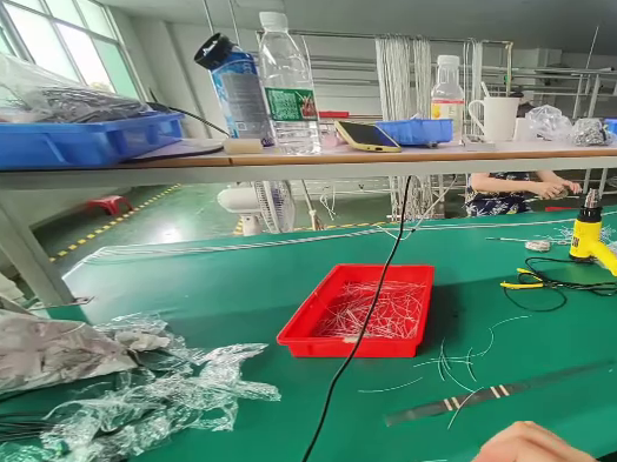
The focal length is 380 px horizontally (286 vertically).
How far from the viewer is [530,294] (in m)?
0.789

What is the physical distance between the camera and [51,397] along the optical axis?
0.750m

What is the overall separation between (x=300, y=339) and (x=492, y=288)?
0.469 m

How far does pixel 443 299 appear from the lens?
2.759 ft

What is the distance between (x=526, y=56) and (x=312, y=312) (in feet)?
24.840

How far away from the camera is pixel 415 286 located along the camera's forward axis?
883 millimetres

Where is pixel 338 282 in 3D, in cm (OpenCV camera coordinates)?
(6.6, 16.1, 93.5)

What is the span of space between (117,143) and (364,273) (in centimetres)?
55.9

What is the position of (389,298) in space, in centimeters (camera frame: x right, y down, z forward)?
(17.3, 20.7, 87.6)

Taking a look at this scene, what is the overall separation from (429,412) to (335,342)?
0.779 ft

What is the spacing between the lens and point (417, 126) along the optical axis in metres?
0.663

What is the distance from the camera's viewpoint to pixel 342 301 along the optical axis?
0.893m

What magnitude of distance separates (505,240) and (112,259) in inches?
47.34

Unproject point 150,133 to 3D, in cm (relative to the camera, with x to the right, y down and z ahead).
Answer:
(-21.4, -18.9, 72.6)

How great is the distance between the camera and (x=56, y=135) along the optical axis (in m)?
0.549

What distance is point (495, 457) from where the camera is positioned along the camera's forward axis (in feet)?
0.618

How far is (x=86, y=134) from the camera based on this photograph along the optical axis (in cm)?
55.1
